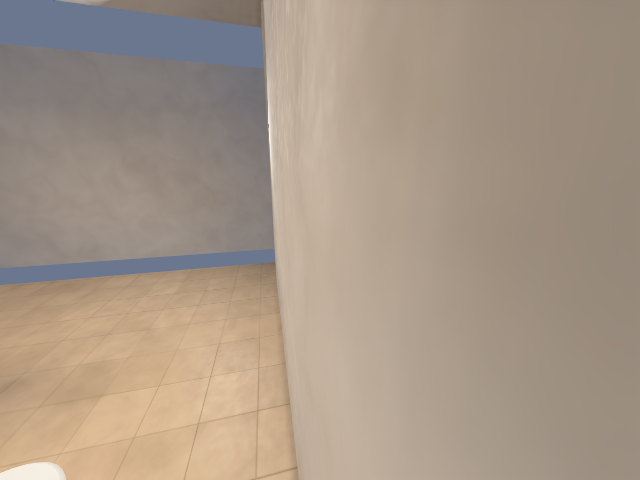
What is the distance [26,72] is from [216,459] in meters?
4.814

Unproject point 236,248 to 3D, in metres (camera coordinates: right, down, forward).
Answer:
(-1.491, 0.152, 4.104)

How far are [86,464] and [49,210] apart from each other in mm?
3843

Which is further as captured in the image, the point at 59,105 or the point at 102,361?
the point at 59,105

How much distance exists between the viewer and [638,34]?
41mm

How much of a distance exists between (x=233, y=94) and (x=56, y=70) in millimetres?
2131

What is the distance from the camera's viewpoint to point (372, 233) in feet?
0.495

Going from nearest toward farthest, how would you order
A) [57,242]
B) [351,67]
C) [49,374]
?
[351,67]
[49,374]
[57,242]

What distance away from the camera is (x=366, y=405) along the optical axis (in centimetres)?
18.1

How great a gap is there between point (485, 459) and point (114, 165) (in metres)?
4.629

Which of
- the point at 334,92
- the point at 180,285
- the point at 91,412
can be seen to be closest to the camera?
the point at 334,92

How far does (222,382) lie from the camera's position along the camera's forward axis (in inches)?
62.68

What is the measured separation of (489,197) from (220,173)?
412.7 cm

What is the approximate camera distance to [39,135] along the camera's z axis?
3076 millimetres

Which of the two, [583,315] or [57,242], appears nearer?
[583,315]

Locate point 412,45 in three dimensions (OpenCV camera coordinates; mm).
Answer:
(40, -85, 100)

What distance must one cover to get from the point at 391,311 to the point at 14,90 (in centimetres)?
515.3

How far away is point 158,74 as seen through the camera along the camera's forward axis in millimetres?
3173

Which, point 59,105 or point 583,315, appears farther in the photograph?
point 59,105

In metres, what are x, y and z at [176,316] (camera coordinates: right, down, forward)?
(-1.438, 0.766, 2.303)

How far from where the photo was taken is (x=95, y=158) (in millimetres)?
3281

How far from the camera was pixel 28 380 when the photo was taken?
1.603 metres

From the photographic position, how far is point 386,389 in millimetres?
146
